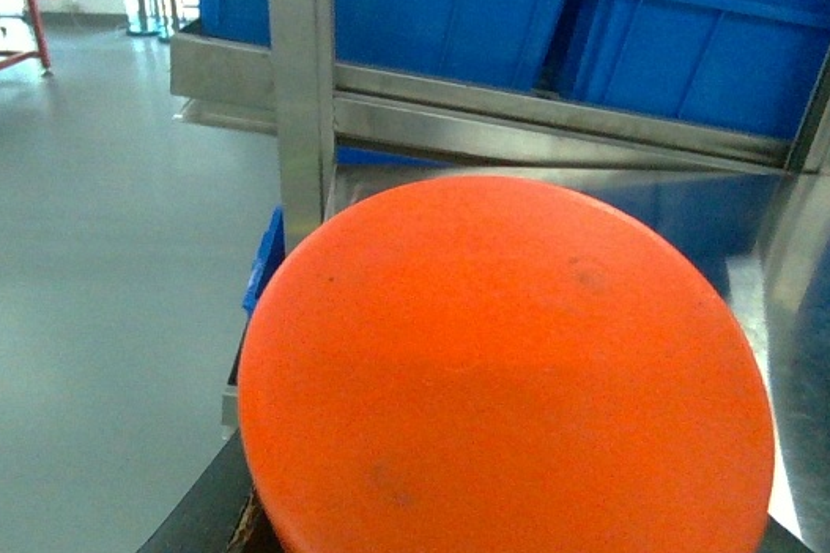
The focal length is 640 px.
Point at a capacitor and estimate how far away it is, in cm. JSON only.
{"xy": [504, 411], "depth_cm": 6.1}
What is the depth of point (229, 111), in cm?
76.3
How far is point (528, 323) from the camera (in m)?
0.06
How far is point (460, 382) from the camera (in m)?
0.06
